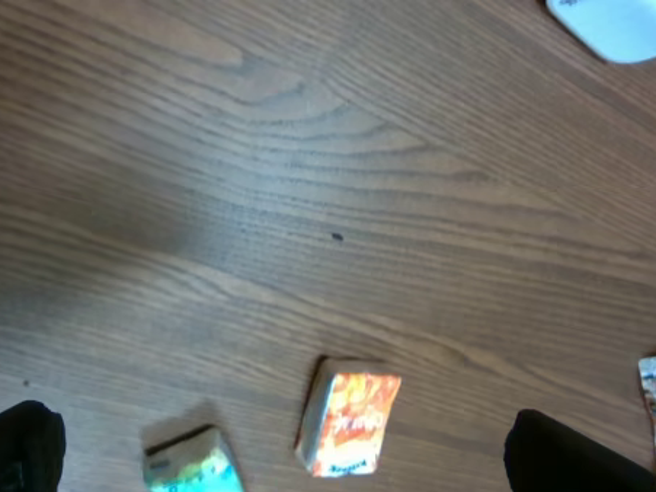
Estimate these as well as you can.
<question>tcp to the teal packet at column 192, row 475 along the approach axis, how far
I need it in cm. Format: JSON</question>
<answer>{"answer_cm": 12.5}</answer>
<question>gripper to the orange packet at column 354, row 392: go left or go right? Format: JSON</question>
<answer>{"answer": "right"}</answer>
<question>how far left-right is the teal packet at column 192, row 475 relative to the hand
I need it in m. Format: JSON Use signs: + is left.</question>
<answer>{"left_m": 0.051}</answer>
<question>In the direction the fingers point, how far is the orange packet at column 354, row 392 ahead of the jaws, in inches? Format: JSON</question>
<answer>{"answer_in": 6.5}</answer>
